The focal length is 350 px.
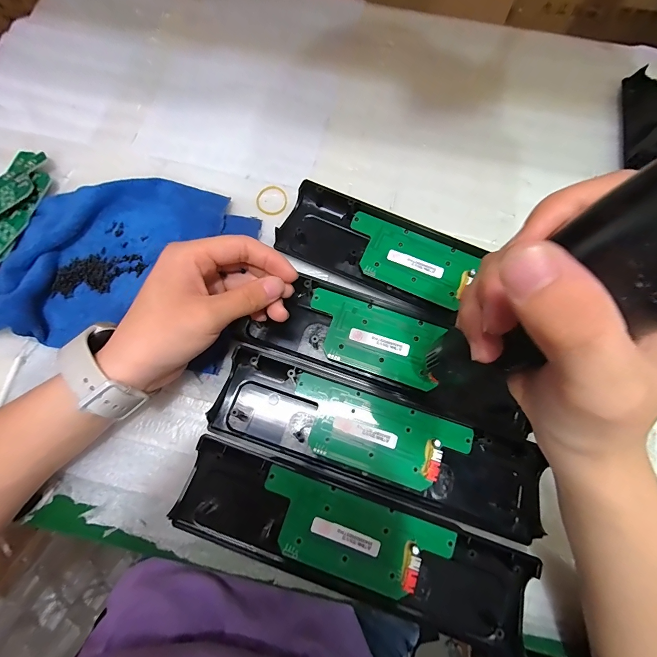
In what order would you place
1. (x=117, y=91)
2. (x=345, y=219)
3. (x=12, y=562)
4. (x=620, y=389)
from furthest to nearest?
(x=12, y=562) → (x=117, y=91) → (x=345, y=219) → (x=620, y=389)

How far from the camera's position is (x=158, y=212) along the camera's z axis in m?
0.31

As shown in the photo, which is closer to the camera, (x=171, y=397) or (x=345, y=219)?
(x=171, y=397)

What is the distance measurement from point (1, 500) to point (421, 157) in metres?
0.43

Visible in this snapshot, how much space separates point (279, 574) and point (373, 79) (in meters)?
0.47

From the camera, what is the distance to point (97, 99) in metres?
0.36

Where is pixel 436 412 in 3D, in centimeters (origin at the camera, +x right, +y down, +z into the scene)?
(8.3, 6.5, 26.8)

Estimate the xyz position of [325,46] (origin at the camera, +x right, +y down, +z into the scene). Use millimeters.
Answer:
(-3, -310, 381)

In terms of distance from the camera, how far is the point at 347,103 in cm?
36.2

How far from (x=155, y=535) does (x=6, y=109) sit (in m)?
0.44

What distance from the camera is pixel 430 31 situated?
38.5 cm

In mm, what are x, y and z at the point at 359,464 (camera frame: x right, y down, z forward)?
(23, 100, 256)

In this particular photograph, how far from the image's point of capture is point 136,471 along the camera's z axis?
0.848 ft

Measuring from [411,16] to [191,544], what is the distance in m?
0.57

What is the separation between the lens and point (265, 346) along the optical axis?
28.8 centimetres

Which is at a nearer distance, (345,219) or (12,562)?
(345,219)

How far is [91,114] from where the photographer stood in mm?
355

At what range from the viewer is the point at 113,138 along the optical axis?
1.142 ft

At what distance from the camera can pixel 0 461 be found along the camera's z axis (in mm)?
201

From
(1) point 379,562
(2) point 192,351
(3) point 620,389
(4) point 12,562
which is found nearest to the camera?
(3) point 620,389

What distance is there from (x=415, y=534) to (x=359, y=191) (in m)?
0.29

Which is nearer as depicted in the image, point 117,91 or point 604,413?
point 604,413

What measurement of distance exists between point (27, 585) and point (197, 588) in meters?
0.44
